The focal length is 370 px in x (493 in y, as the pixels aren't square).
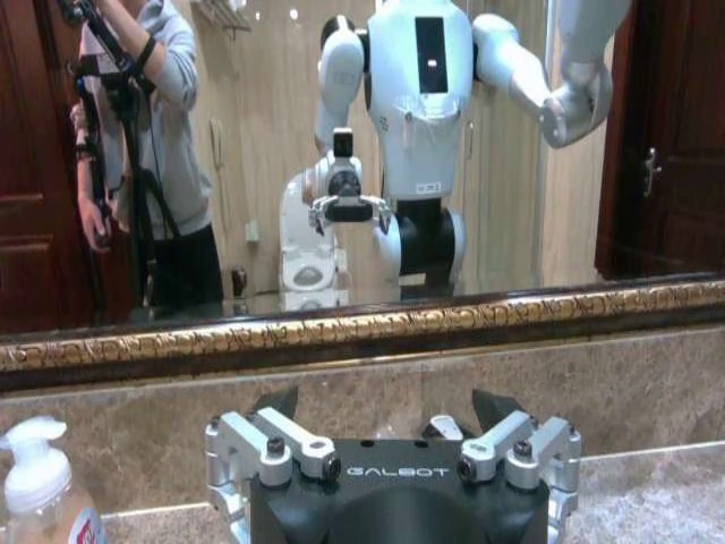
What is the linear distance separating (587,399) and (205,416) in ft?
1.253

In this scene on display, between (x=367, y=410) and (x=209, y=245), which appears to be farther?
(x=209, y=245)

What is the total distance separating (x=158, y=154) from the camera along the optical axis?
79.7 cm

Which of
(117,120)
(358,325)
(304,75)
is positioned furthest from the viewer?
(304,75)

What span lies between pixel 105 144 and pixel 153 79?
0.186 metres

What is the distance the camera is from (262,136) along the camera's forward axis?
169.0 cm

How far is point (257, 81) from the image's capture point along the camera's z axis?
1.666 m

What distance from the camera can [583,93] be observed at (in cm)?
46.4

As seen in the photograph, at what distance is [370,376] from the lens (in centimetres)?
34.6

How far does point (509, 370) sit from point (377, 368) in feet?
0.434

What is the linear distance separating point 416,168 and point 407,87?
81 mm

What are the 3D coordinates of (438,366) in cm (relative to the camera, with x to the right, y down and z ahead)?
(7.0, 6.8, 35.1)

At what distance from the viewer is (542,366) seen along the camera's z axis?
1.194 feet

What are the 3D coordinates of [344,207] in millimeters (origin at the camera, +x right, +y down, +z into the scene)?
(-20, -47, 364)

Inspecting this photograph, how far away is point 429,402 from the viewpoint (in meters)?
0.359

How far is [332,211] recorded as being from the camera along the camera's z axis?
368 mm

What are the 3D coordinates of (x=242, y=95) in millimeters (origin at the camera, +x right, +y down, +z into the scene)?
(-557, -600, 1667)

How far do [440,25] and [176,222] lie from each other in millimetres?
648

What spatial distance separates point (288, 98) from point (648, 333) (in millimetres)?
1599

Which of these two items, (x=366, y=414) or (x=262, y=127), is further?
(x=262, y=127)

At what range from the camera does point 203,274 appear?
88.1 centimetres

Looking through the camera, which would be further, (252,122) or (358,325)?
(252,122)

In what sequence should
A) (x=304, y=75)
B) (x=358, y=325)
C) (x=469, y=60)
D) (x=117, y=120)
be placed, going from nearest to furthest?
(x=358, y=325) → (x=469, y=60) → (x=117, y=120) → (x=304, y=75)
